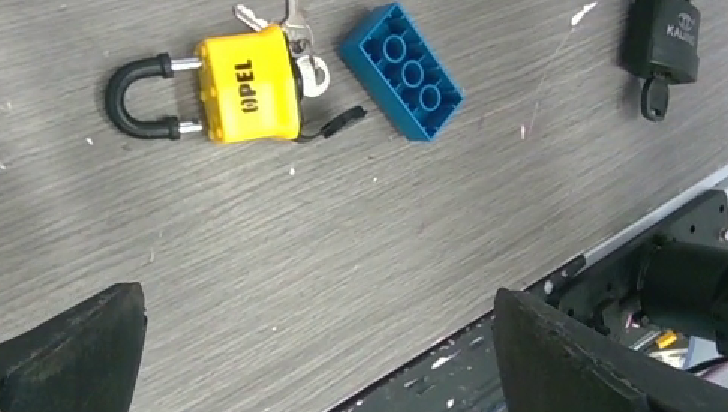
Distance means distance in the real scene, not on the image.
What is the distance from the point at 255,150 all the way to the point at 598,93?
0.816ft

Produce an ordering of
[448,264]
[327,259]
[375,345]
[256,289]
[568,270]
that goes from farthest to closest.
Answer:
1. [568,270]
2. [448,264]
3. [375,345]
4. [327,259]
5. [256,289]

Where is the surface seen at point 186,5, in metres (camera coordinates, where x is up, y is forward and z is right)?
(0.087, 0.278, -0.077)

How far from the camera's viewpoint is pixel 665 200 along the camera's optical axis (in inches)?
19.38

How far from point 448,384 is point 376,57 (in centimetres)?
19.7

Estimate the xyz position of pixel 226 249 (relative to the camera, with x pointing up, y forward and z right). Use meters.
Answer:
(-0.020, 0.300, -0.064)

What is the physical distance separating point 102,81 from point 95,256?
0.073 meters

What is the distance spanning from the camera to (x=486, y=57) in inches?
14.84

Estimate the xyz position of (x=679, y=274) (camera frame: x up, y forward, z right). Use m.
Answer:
(-0.046, 0.436, 0.207)

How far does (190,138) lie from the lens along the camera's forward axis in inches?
11.22

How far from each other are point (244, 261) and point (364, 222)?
0.070m

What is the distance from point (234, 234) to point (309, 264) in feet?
0.144

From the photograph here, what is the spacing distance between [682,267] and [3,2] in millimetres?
417

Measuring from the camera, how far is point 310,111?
0.315m

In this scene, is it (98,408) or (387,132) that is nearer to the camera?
(98,408)

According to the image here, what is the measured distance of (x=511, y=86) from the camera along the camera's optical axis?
0.391 m

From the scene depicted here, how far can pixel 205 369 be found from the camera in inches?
11.81

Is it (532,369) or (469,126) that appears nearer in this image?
(532,369)

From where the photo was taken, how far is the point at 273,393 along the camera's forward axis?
32.2 centimetres

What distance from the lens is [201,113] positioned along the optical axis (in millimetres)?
285

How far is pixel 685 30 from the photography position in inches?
17.34

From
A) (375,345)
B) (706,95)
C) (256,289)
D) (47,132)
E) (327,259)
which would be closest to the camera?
(47,132)
